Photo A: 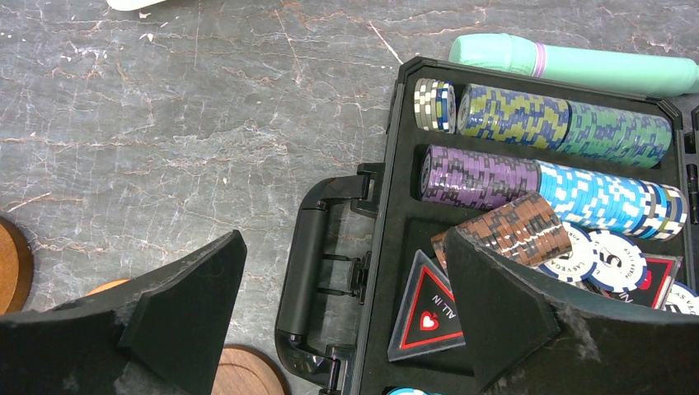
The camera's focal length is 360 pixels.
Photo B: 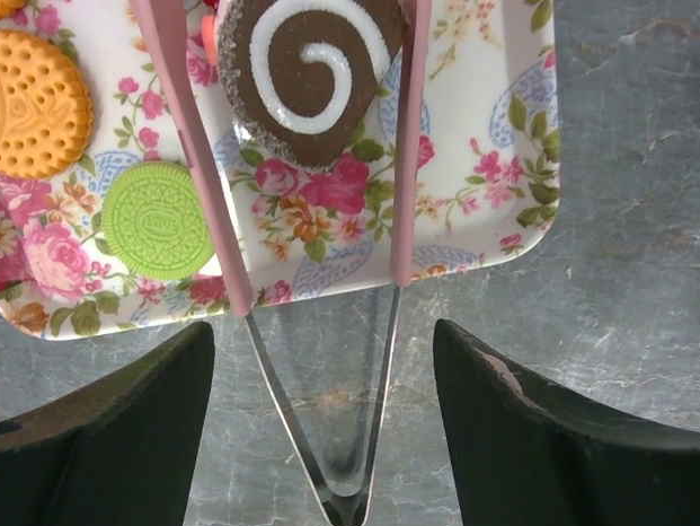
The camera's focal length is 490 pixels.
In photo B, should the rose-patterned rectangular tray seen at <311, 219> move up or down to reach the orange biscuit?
Up.
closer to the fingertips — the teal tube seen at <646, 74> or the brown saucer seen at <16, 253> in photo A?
The brown saucer.
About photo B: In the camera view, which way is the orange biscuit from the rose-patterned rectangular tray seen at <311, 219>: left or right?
Left.
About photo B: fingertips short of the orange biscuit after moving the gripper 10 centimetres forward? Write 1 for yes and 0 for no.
0
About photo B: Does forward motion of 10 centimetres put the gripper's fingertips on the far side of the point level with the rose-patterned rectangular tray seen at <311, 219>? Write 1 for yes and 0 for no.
1
